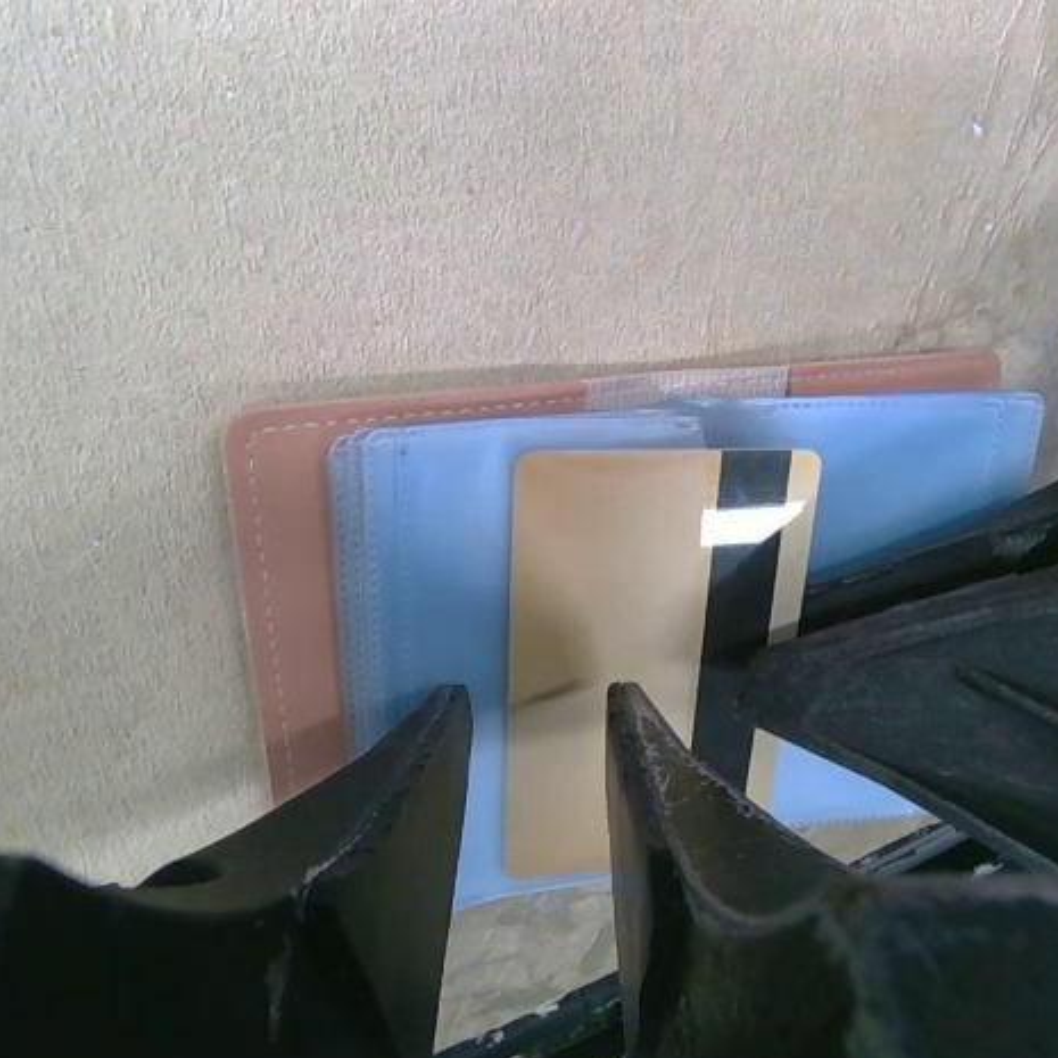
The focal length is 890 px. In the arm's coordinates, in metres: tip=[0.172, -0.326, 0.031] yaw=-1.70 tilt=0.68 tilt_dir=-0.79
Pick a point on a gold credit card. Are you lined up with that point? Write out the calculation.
Gold credit card: at (608, 569)
Going straight down, the gripper lands at: (520, 687)
Error right in the image ≈ 0.015 m
Error up in the image ≈ 0.021 m
Image right, in the arm's axes = (cos(yaw), sin(yaw)) = (cos(-1.70), sin(-1.70)) = (-0.129, -0.992)
Image up, in the arm's axes = (-sin(yaw), cos(yaw)) = (0.992, -0.129)
Move = error right × image right + error up × image up = 0.015 × (-0.129, -0.992) + 0.021 × (0.992, -0.129) = (0.019, -0.018) m
Goal = tip + move = (0.172, -0.326) + (0.019, -0.018) = (0.191, -0.344) m
Length of the move = √(0.019² + (-0.018)²) = 0.026 m
Lined up (within 0.02 m)? 0.026 ≥ 0.02, so no
